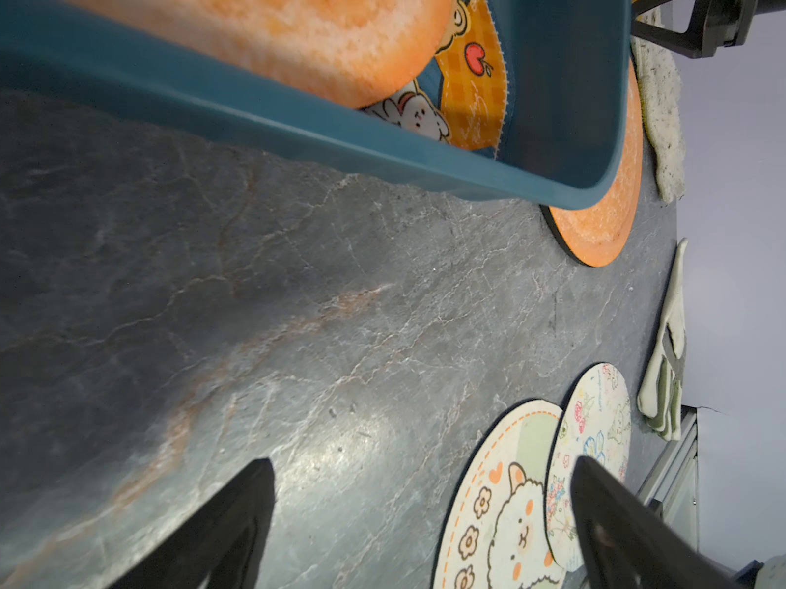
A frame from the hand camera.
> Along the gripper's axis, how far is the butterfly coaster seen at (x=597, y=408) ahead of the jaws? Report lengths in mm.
~168 mm
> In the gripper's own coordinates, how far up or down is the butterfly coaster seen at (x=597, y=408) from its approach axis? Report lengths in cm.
down by 14.5 cm
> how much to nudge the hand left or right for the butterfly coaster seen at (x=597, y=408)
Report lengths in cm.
right by 17.5 cm
